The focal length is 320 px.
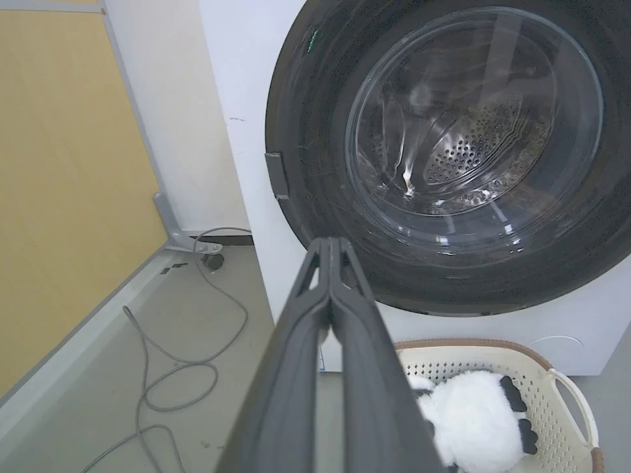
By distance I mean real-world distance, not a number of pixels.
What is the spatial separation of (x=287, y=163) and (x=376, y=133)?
0.130 m

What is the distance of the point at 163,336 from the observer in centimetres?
90.1

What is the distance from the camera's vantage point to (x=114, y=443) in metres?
0.662

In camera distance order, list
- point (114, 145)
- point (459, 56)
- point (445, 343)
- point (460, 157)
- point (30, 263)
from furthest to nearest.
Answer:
point (114, 145) → point (30, 263) → point (445, 343) → point (460, 157) → point (459, 56)

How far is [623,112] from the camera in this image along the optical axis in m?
0.320

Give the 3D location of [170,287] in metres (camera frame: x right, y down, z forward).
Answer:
(-0.477, 0.168, 1.094)

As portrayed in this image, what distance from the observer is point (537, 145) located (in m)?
0.419

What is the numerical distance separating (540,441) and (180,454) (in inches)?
24.59

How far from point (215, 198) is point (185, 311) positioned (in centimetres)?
39.6

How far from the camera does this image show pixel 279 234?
50.8 centimetres

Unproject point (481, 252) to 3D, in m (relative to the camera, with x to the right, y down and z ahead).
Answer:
(0.240, 0.024, 0.454)

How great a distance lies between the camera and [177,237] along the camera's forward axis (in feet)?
3.919

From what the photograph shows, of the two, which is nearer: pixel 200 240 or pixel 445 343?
pixel 445 343

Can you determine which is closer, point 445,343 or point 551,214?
point 551,214

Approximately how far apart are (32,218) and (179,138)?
0.458 metres

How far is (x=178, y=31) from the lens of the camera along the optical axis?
872 mm

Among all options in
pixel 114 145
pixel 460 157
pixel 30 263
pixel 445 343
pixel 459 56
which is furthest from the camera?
pixel 114 145

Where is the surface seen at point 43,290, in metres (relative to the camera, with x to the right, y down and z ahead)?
(-0.631, 0.124, 0.768)

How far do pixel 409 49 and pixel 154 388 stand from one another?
84.2 centimetres

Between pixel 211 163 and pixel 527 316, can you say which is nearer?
pixel 527 316

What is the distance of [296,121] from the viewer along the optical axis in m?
0.390

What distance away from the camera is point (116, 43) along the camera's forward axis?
2.969 ft

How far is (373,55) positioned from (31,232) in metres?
0.814
